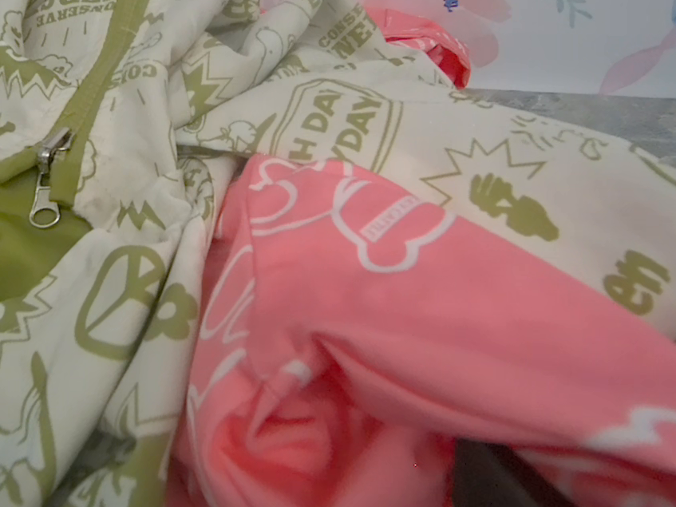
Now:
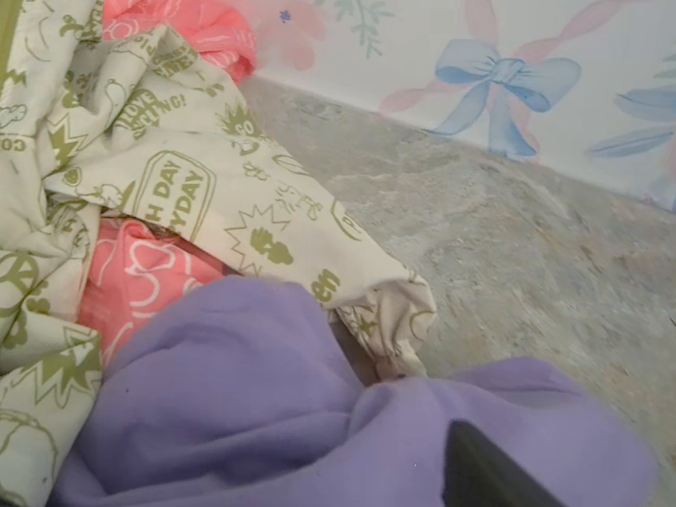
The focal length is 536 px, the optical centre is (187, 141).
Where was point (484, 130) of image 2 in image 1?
out of view
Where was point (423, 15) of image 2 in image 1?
out of view
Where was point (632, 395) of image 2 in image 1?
out of view
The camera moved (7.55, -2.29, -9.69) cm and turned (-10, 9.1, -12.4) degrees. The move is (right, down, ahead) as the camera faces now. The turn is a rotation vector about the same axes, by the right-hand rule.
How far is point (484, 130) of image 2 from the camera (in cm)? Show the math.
Same point in image 1: out of view, so can't triangulate
Depth ≈ 60.6 cm
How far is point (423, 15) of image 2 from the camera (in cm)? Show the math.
Same point in image 1: out of view, so can't triangulate
Depth ≈ 53.9 cm
